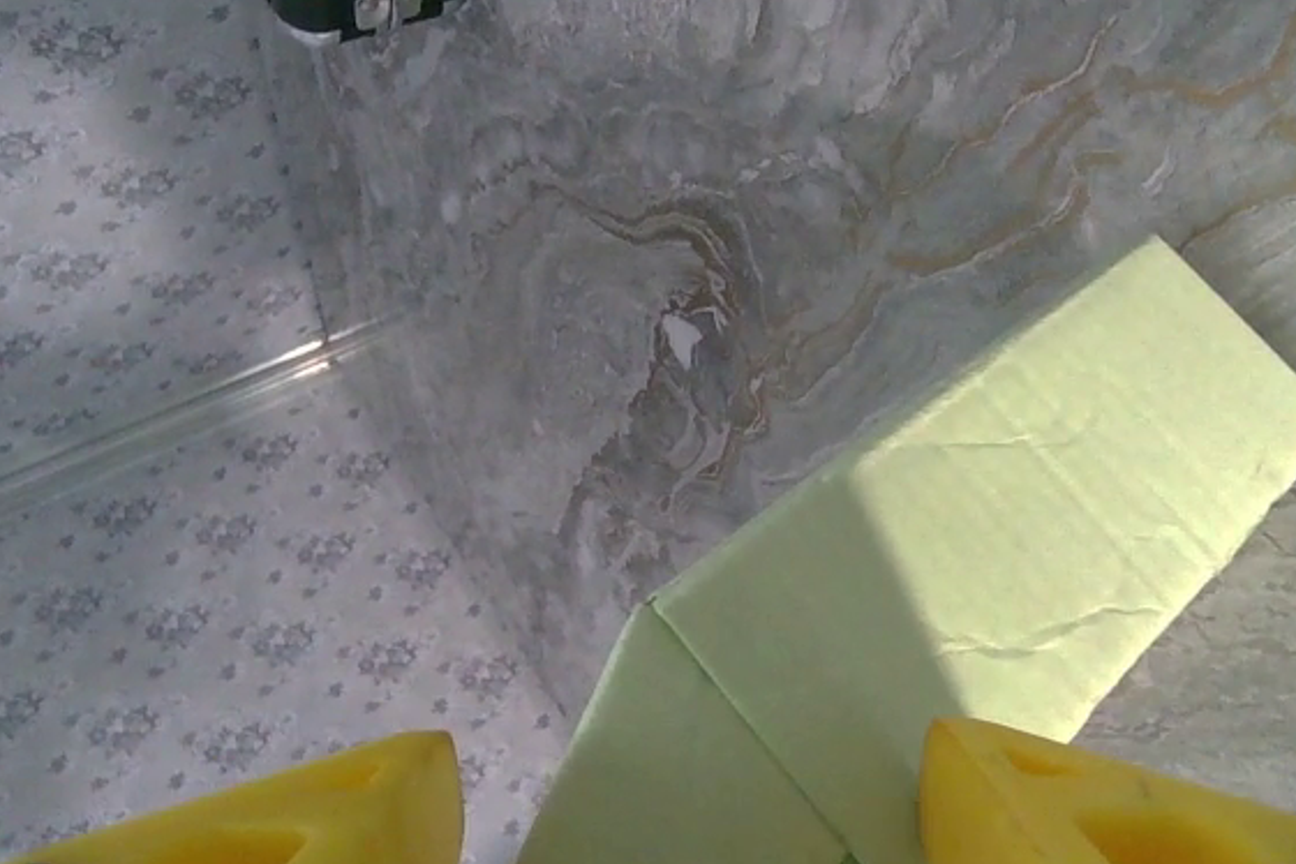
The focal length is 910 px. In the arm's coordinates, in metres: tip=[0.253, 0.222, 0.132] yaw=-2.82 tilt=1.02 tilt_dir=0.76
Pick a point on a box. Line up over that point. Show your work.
Box: pixel (1026, 544)
Spot straight below the gripper: (713, 755)
Gap right in the image ≈ 0.001 m
Gap up in the image ≈ 0.004 m
Image right, in the arm's axes = (cos(yaw), sin(yaw)) = (cos(-2.82), sin(-2.82)) = (-0.949, -0.316)
Image up, in the arm's axes = (-sin(yaw), cos(yaw)) = (0.316, -0.949)
Move = gap right × image right + gap up × image up = 0.001 × (-0.949, -0.316) + 0.004 × (0.316, -0.949) = (0.000, -0.004) m
Goal = tip + move = (0.253, 0.222) + (0.000, -0.004) = (0.253, 0.218) m
Distance to move = √(0.000² + (-0.004)²) = 0.004 m
Lined up already (within 0.02 m)? 0.004 < 0.02, so yes
